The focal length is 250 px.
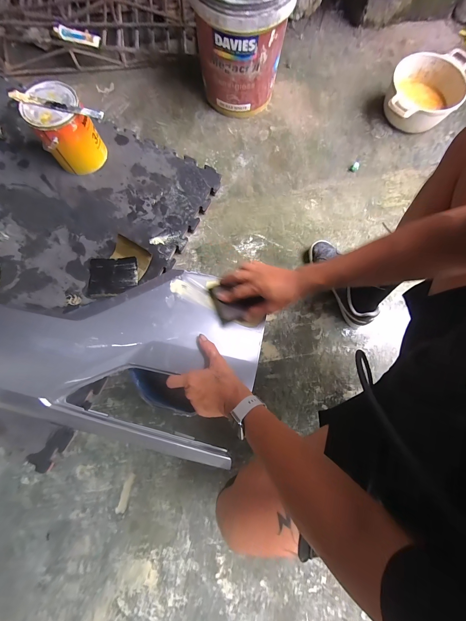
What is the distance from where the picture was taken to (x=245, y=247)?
2.669 ft

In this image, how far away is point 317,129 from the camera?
3.035 feet

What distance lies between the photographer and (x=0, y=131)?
2.704ft

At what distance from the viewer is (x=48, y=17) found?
0.867 metres

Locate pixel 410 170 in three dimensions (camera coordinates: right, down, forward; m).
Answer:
(0.640, -0.504, 0.902)

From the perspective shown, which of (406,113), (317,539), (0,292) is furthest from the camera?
(406,113)

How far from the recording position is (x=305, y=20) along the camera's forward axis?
3.404 ft

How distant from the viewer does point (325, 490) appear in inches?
10.69

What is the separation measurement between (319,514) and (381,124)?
1.234 m

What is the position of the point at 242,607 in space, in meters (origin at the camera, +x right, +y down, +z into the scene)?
(0.022, 0.705, 0.592)

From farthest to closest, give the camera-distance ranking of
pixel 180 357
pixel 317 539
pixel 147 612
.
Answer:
1. pixel 147 612
2. pixel 180 357
3. pixel 317 539

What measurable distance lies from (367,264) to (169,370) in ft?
1.260

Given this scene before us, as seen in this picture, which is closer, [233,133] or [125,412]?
[125,412]

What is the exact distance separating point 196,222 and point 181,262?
13.9 cm

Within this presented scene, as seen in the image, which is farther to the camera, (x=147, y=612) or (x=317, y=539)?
(x=147, y=612)

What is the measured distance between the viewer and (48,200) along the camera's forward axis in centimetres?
81.2

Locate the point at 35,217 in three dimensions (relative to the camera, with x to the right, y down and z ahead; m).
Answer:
(-0.631, -0.298, 0.798)

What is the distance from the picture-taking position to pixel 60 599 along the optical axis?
58.9 cm

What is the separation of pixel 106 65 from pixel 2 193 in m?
0.639

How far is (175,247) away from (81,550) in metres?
0.824

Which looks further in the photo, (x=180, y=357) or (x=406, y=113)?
(x=406, y=113)

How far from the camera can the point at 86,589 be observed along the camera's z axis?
59.6 centimetres

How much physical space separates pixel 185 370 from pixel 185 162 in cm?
73.4
